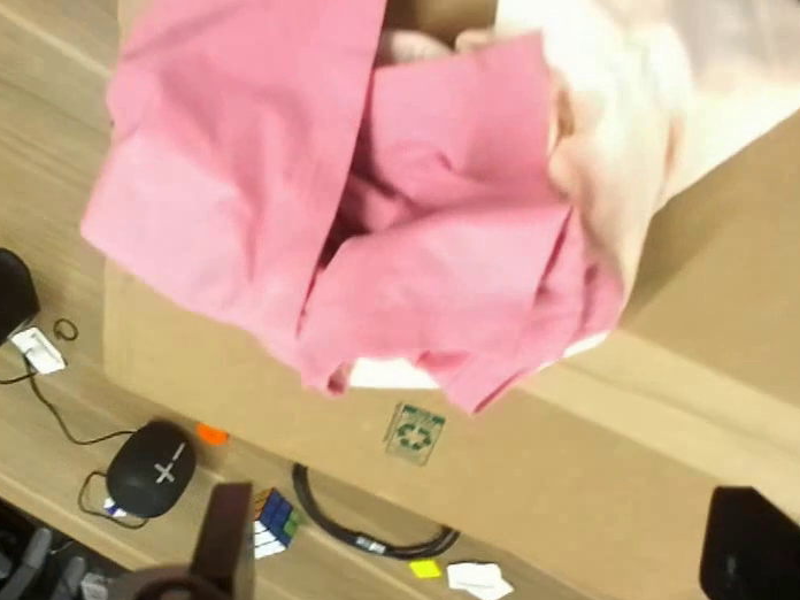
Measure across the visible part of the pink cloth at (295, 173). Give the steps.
Actual size ≈ 21.0 cm
Endpoints: (113, 137), (582, 230)
Size in the image = √((582 - 113)² + (230 - 137)²) = 478 px
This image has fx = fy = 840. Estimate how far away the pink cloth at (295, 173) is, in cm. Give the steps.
Depth = focal length × actual size / size in the image = 840 × 21.0 / 478 = 36.9 cm
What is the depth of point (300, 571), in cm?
118.6
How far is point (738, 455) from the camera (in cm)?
47.9
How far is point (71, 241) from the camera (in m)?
0.955
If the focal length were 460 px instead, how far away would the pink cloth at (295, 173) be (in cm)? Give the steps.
Depth = focal length × actual size / size in the image = 460 × 21.0 / 478 = 20.2 cm
